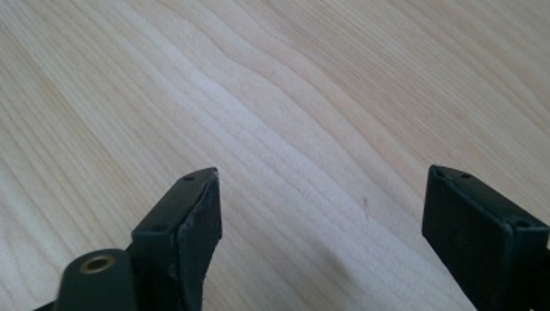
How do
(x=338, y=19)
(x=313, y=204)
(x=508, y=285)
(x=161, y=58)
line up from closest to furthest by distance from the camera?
(x=508, y=285), (x=313, y=204), (x=161, y=58), (x=338, y=19)

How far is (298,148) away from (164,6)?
102 millimetres

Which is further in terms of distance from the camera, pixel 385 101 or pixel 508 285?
pixel 385 101

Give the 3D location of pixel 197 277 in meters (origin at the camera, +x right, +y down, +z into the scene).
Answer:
(-0.017, 0.027, 0.076)

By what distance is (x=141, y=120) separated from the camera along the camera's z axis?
0.486 feet

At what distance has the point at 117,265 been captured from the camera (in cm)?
6.4

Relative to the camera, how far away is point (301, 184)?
145 mm

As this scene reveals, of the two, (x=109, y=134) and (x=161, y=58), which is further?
(x=161, y=58)

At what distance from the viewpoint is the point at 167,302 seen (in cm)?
6.9

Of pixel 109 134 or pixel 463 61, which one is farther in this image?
pixel 463 61

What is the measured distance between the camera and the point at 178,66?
16.3 centimetres

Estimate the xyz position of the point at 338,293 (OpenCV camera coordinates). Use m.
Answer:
(0.025, 0.053, 0.128)

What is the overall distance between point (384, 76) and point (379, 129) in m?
0.034

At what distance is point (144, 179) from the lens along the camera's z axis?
13.7 cm

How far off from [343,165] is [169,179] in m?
0.075

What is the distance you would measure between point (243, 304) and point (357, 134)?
0.090m

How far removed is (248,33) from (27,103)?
0.337 ft

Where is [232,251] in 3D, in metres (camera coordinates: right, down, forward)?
(-0.016, 0.037, 0.129)

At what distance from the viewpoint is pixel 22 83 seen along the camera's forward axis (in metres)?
0.148

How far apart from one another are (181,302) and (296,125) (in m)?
0.103

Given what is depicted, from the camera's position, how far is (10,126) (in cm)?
13.9

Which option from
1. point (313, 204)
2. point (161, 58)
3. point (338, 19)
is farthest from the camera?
point (338, 19)

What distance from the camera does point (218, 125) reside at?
15.2cm
